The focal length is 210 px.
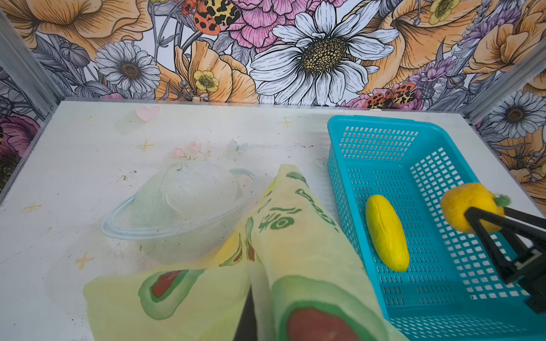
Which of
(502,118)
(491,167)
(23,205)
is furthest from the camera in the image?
(502,118)

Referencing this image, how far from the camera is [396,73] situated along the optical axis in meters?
0.58

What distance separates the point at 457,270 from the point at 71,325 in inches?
24.40

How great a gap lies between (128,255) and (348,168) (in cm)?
45.5

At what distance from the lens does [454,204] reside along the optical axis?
1.002 ft

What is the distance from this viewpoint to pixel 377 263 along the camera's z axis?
0.40 meters

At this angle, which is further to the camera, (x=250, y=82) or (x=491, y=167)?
(x=491, y=167)

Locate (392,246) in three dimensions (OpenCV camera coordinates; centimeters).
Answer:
(20.0, 11.9, 37.0)

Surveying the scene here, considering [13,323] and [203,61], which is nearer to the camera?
[13,323]

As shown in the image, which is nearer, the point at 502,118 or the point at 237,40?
the point at 237,40

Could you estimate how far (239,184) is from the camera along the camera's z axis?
0.43 m

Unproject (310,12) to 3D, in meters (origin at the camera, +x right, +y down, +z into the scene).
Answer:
(0.075, -0.301, 0.428)

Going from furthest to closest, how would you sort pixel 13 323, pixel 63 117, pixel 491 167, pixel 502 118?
pixel 502 118, pixel 491 167, pixel 63 117, pixel 13 323

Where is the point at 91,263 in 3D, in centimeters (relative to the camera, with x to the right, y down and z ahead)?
(-28.0, 13.5, 32.1)

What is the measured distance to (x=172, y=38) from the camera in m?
0.43

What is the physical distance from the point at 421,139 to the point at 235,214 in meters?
0.43

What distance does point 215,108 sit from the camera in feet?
1.75

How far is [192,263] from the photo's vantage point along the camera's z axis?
13.67 inches

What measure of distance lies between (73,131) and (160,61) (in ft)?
0.75

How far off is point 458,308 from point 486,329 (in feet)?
0.29

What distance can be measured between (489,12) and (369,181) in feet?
1.42

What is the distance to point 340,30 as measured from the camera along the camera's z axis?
1.522 ft

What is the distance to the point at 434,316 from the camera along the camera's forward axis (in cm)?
35.5
